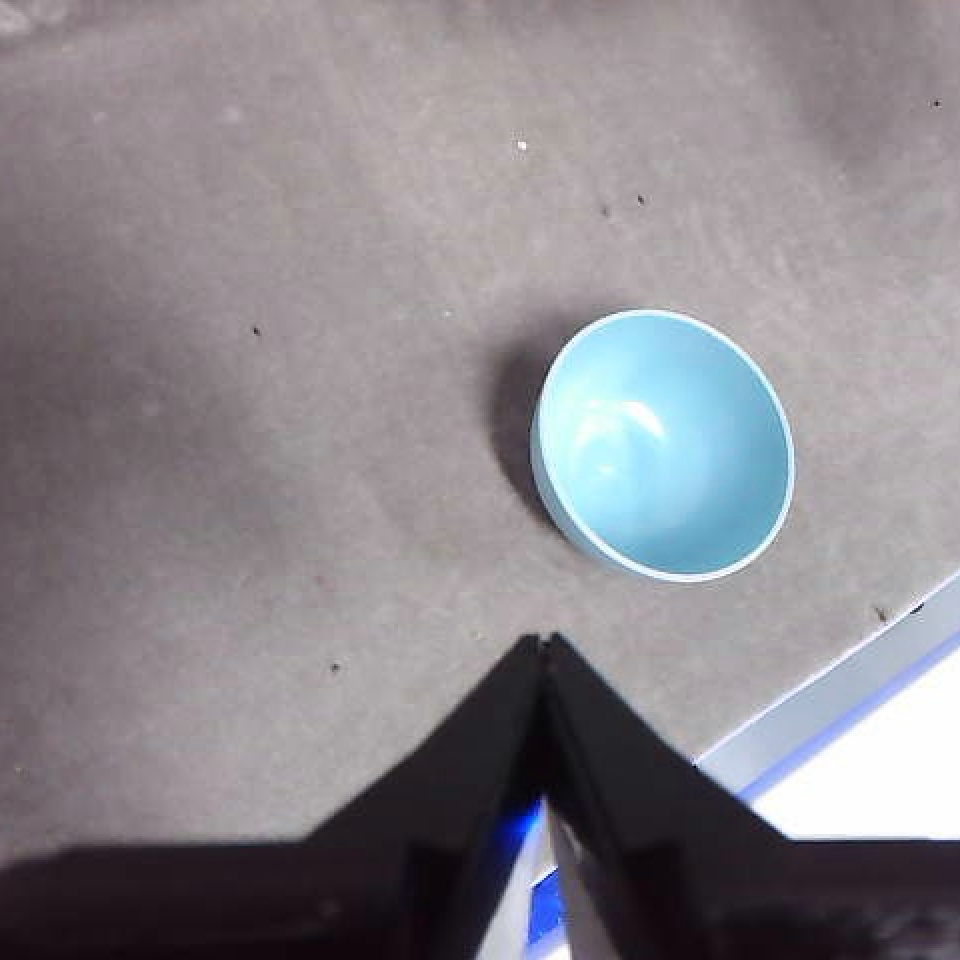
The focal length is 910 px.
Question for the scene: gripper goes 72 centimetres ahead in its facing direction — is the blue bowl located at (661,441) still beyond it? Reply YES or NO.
NO

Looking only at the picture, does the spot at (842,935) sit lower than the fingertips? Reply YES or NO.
YES

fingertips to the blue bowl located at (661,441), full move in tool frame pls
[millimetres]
56 millimetres to the right, 62 millimetres down and 308 millimetres forward

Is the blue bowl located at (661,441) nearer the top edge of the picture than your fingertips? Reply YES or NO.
YES

